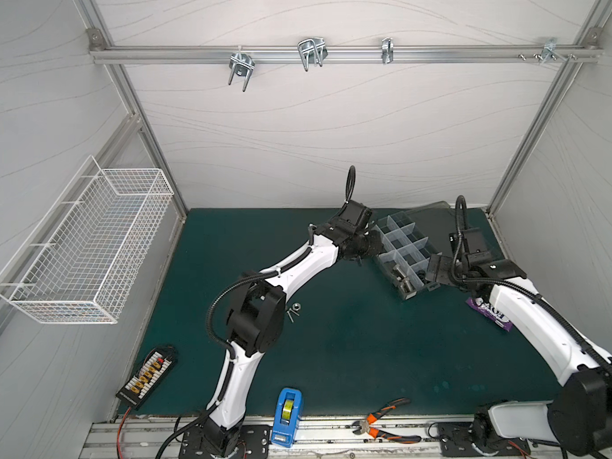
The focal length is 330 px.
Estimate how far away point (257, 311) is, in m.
0.580
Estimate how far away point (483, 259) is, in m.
0.654
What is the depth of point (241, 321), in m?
0.568
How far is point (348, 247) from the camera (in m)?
0.696
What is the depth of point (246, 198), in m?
1.239
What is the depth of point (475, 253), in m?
0.652
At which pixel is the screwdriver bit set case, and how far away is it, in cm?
(160, 359), 86.2 cm
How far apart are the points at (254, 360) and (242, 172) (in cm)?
74.7
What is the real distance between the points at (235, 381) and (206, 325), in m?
0.157
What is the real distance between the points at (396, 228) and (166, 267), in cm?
81.1
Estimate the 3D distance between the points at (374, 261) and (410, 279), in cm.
13.1
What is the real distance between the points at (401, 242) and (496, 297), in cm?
57.8
